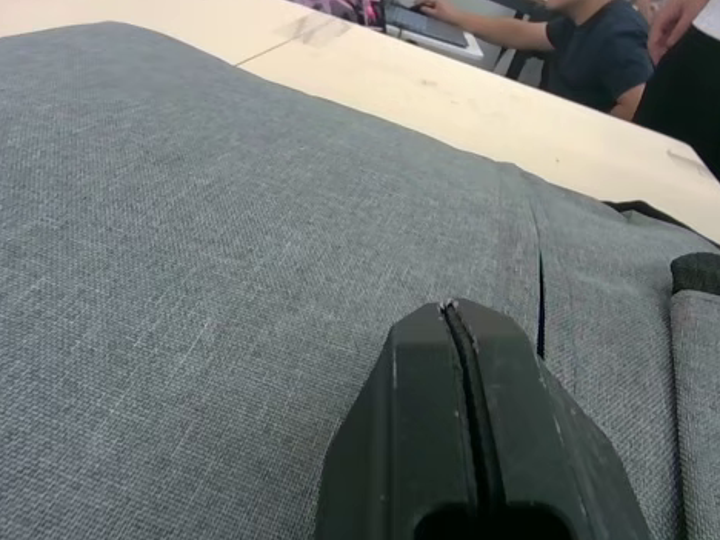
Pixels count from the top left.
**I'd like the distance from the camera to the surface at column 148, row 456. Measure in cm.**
8.5 cm.

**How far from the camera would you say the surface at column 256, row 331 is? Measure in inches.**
4.3 in.

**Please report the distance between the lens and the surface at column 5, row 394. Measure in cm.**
8.8 cm.

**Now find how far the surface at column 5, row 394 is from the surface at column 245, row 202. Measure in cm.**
6.9 cm.

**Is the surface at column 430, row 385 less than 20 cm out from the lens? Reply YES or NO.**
YES.

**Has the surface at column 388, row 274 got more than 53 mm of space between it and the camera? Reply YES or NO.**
YES.

